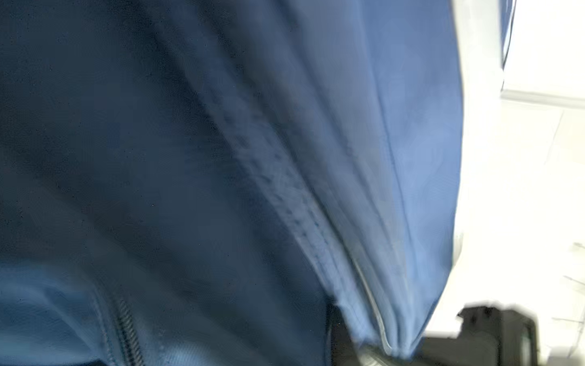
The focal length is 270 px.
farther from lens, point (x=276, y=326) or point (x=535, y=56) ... Point (x=535, y=56)
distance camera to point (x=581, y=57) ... 52.3 centimeters
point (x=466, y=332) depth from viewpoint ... 16.0 centimeters
